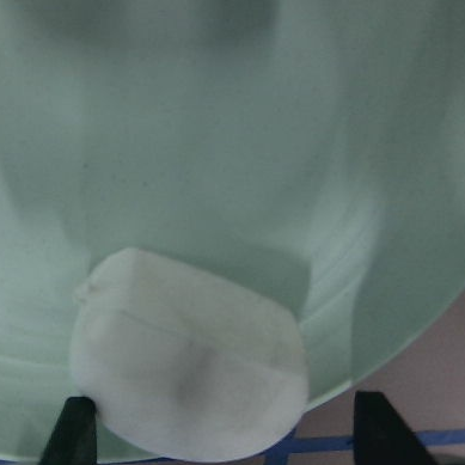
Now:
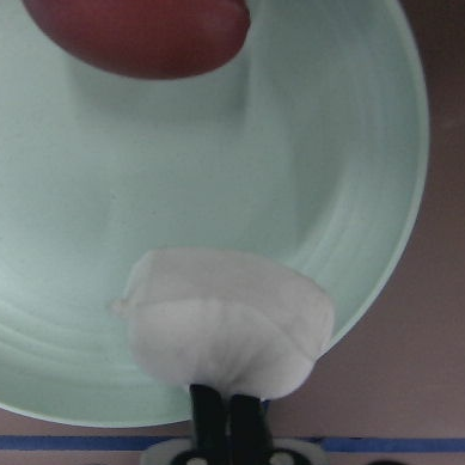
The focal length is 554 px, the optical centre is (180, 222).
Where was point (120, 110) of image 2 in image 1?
[83, 34]
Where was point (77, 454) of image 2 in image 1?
out of view
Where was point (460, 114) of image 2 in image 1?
out of view
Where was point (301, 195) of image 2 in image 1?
[353, 149]
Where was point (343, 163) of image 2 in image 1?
[419, 100]
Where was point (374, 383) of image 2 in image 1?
[431, 374]
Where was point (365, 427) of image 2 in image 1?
[416, 422]
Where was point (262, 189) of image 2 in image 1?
[297, 143]
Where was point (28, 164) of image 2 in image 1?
out of view
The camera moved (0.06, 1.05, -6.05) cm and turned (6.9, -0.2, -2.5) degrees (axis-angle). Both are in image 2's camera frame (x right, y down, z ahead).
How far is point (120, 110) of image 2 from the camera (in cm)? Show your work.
Match in image 1: (83, 34)
Lens distortion: small
Without the rotation = (83, 34) rotated by (-6.9, 0.2, 2.5) degrees = (95, 102)
Parallax in x = 95 - 120 = -25 px
Pixels from centre = 95 - 180 = -85 px
Depth = (focal length · move right - pixels from centre · move ahead) / parallax = (554 · 0.06 - (-85) · (-6.05)) / (-25) = (33.24 - 514.25) / (-25) = -481.01 / (-25) = 19.2 cm
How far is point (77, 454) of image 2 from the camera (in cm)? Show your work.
Match in image 1: out of view, so can't triangulate
Depth ≈ 26.9 cm
